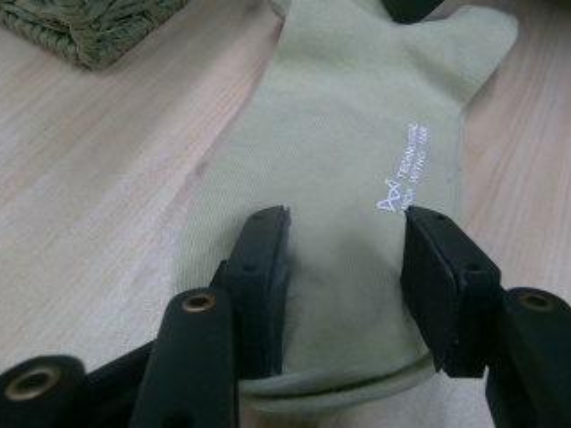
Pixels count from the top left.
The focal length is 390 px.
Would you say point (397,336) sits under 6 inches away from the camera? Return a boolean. True
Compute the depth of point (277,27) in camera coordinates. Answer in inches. 6.3
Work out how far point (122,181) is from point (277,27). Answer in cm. 9.1
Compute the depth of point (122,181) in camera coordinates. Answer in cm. 11.9
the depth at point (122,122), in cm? 12.8
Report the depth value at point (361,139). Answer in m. 0.122
